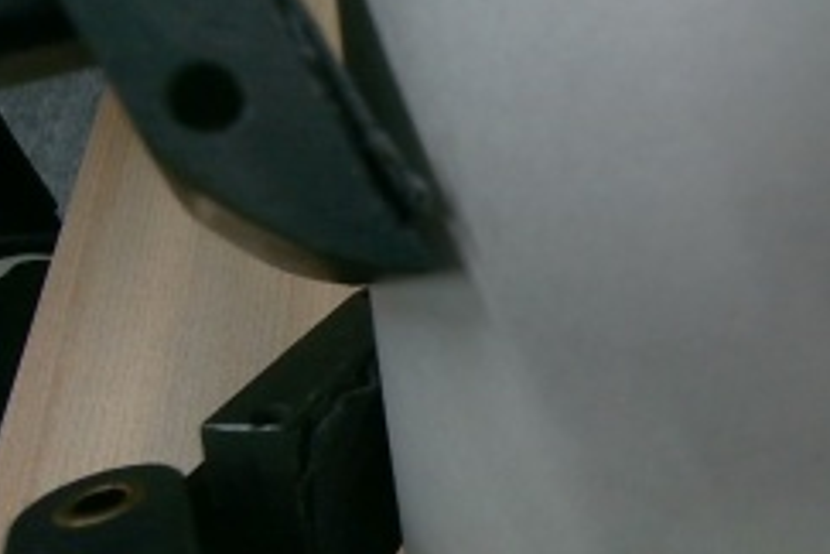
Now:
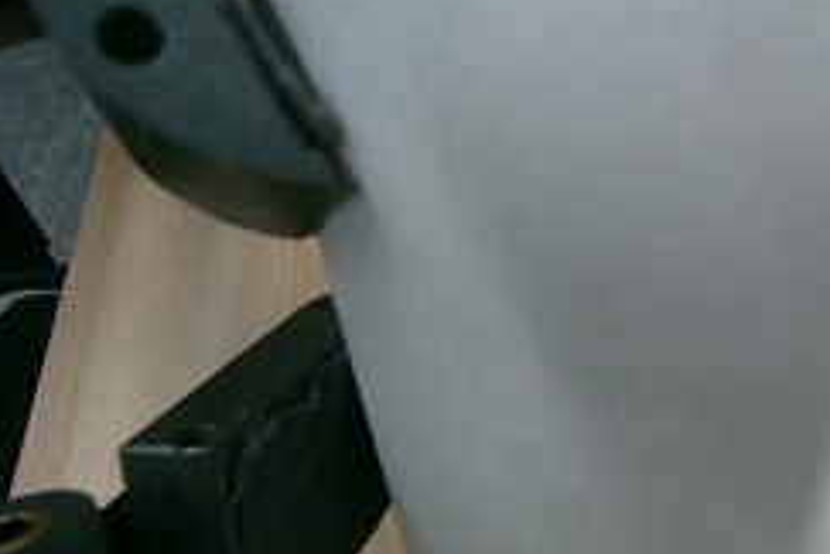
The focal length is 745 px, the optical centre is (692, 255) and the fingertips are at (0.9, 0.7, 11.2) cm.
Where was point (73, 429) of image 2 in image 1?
[54, 416]
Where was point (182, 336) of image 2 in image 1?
[173, 321]
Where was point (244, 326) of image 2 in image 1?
[238, 313]
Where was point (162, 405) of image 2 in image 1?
[148, 395]
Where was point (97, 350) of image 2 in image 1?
[82, 333]
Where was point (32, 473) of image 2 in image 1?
[8, 464]
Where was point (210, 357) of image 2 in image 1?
[202, 344]
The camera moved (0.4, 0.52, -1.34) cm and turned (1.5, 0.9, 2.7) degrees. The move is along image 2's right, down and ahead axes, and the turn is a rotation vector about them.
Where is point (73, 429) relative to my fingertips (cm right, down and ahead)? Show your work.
Same point in image 1: (54, 416)
Lens distortion: small
Corrected for the turn = (54, 416) rotated by (-1.5, -0.9, -2.7) degrees = (38, 470)
Disparity in y = 470 - 429 = 41 px
Pixels from centre = 470 - 255 = 215 px
Depth = (focal length × move down - pixels from centre × move ahead) / disparity = (745 × 0.52 - 215 × (-1.34)) / 41 = (387.4 - (-288.1)) / 41 = 675.5 / 41 = 16.5 cm
Right of the camera ≈ -13.9 cm
Down from the camera ≈ 3.9 cm
From the fingertips = (right, down, depth) - fingertips = (-13.9, 3.9, 16.5) - (0.9, 0.7, 11.2) = (-14.8, 3.2, 5.3) cm
Is that point where the fingertips would close? no
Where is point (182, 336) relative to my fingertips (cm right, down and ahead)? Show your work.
Same point in image 1: (173, 321)
Lens distortion: small
Corrected for the turn = (173, 321) rotated by (-1.5, -0.9, -2.7) degrees = (158, 367)
Disparity in y = 367 - 336 = 31 px
Pixels from centre = 367 - 255 = 112 px
Depth = (focal length × move down - pixels from centre × move ahead) / disparity = (745 × 0.52 - 112 × (-1.34)) / 31 = (387.4 - (-150.08)) / 31 = 537.48 / 31 = 17.3 cm
Right of the camera ≈ -12.0 cm
Down from the camera ≈ 1.9 cm
From the fingertips = (right, down, depth) - fingertips = (-12.0, 1.9, 17.3) - (0.9, 0.7, 11.2) = (-12.9, 1.2, 6.1) cm
Is that point where the fingertips would close? no
